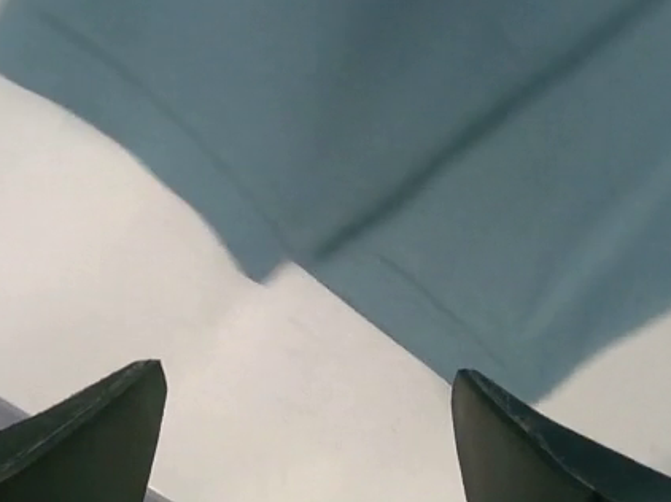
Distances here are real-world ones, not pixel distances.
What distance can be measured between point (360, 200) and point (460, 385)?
0.11m

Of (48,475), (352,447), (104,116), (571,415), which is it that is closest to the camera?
(48,475)

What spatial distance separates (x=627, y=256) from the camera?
0.24 metres

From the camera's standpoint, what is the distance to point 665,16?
7.70 inches

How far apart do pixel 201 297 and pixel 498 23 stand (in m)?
0.16

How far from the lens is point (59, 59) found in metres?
0.23

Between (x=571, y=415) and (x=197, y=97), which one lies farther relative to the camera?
(x=571, y=415)

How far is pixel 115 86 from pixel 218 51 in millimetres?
41

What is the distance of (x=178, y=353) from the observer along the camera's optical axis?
0.29 m

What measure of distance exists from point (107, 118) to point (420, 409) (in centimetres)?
18.7

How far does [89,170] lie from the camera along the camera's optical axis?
24.8 centimetres

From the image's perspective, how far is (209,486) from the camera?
13.69 inches

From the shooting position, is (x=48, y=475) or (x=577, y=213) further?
(x=577, y=213)

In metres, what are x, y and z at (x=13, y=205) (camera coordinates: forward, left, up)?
(0.261, 0.135, 0.019)

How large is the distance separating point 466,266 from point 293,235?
70 millimetres

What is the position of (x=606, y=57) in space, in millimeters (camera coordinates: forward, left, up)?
(204, -86, 61)

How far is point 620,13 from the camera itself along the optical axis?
19.7 cm

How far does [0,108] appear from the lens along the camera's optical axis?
239 mm

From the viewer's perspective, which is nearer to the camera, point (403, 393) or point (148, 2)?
point (148, 2)

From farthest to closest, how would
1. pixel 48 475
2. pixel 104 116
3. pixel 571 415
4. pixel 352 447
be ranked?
pixel 352 447 → pixel 571 415 → pixel 104 116 → pixel 48 475

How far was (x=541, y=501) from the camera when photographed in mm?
84

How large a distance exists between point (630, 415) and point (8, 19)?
11.78 inches

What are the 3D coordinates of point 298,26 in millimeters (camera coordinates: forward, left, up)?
(212, 12, 73)
